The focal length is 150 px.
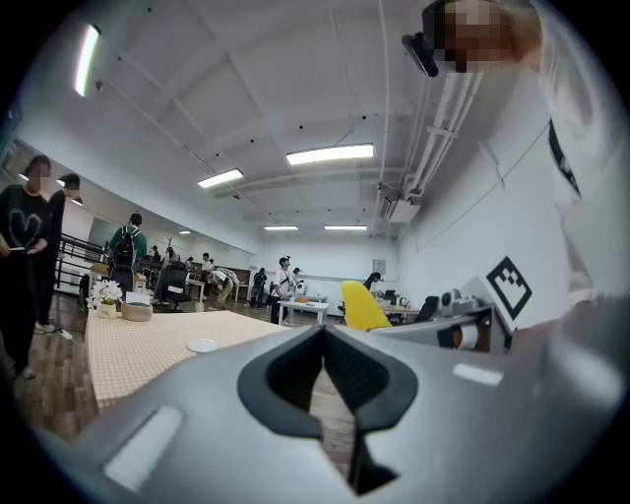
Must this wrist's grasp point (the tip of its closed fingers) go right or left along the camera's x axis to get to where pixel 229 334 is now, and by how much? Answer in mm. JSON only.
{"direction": "left", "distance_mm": 551}

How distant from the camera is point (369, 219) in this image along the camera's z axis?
4.457 m

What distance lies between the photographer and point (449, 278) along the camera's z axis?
182.5 cm

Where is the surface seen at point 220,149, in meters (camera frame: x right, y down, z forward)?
(-2.056, -2.175, 2.460)

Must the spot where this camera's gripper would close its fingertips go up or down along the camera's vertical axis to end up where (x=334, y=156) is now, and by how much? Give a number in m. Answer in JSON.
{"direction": "up", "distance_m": 1.318}

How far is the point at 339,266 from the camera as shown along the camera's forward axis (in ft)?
17.016

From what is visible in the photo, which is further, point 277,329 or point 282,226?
point 282,226

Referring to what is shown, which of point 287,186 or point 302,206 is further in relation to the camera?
point 302,206

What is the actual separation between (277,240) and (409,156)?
504.4 cm

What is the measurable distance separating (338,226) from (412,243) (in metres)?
2.054

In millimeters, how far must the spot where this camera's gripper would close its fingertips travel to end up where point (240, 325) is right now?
1178

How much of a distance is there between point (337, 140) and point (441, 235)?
8.107 feet

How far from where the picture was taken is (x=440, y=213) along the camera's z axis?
84.44 inches

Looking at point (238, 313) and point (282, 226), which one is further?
point (282, 226)

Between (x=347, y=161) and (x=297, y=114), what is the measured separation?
1.295 metres

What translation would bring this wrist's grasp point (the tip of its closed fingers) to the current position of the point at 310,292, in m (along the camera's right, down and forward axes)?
(-0.271, 1.443, 5.117)

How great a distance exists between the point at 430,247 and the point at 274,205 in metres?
4.252

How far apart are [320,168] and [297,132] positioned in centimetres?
92.0

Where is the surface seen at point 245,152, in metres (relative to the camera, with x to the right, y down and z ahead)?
(-1.509, -2.077, 2.591)

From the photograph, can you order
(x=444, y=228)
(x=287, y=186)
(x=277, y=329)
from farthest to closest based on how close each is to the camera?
(x=287, y=186), (x=444, y=228), (x=277, y=329)

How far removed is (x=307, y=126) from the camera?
80.75 inches

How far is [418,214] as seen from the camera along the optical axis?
3137 mm

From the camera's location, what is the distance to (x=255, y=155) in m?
2.674

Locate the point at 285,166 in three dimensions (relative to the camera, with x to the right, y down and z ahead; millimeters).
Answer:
(-703, -1863, 2981)

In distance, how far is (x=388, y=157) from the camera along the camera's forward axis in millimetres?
2380

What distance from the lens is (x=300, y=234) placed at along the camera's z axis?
18.480ft

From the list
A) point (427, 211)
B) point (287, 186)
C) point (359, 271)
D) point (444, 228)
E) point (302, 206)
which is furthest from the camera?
point (359, 271)
